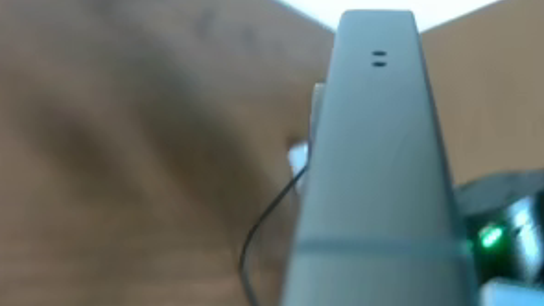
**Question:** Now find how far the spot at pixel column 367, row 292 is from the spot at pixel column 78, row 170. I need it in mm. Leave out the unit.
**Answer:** 398

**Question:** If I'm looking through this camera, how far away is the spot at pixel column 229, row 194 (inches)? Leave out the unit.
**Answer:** 22.8

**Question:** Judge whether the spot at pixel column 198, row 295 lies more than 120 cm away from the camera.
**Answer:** no

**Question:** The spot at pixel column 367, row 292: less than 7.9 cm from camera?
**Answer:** yes

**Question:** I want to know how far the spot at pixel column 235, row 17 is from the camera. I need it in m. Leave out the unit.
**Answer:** 0.710

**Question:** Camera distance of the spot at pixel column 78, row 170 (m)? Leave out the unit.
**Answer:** 0.433

